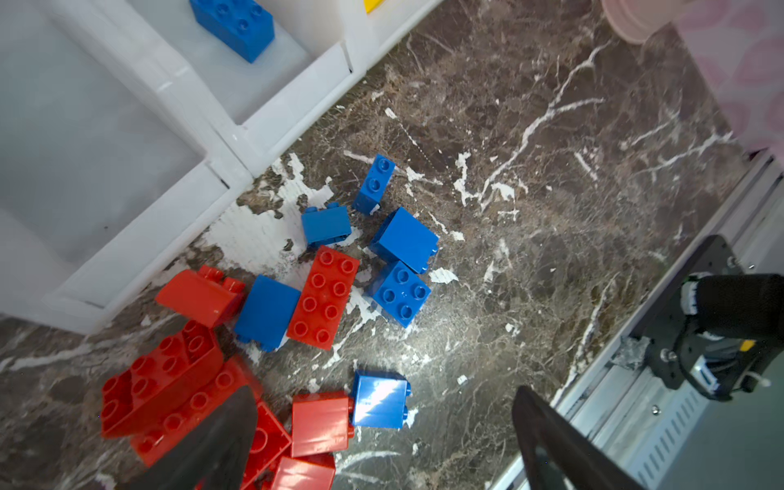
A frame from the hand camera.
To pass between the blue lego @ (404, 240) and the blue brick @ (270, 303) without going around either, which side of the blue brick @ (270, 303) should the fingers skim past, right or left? right
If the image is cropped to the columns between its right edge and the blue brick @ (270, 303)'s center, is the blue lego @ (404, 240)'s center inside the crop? yes
